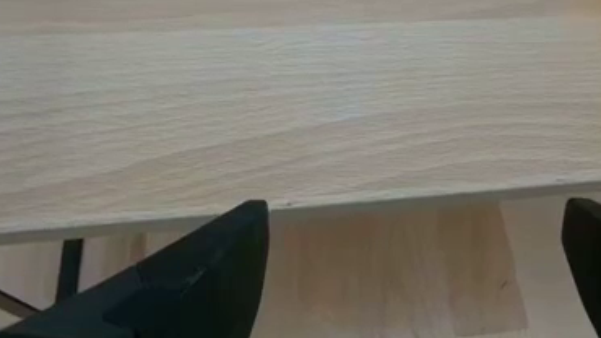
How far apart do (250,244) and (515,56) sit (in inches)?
7.09

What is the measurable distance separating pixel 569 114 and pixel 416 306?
0.160 metres

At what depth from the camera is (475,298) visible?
0.325 meters

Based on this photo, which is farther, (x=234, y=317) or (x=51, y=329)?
(x=234, y=317)

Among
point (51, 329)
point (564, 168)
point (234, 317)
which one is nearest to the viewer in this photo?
point (51, 329)

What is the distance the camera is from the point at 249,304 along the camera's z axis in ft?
0.319

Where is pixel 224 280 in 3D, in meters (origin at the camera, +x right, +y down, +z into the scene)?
(-0.011, 0.017, 0.085)

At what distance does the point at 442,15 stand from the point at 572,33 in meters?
0.063

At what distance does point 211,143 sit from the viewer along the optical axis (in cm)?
20.6

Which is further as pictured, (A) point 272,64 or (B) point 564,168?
(A) point 272,64

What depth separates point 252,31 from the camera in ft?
0.761

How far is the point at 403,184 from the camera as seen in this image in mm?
198

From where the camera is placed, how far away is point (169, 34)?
0.757 feet

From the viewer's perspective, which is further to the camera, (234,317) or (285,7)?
(285,7)

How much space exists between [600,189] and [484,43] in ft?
0.266

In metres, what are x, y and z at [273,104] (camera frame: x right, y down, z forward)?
(-0.010, -0.026, 0.215)

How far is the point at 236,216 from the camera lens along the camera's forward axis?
0.098m

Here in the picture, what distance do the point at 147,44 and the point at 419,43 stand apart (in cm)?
11.8

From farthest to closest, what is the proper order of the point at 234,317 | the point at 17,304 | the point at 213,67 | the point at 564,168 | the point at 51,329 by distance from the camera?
the point at 17,304 → the point at 213,67 → the point at 564,168 → the point at 234,317 → the point at 51,329

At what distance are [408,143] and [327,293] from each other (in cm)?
15.0

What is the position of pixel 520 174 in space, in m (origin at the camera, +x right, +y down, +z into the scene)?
(0.087, 0.002, 0.200)

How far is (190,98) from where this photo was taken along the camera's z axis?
0.216 metres

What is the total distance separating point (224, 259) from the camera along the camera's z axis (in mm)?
85
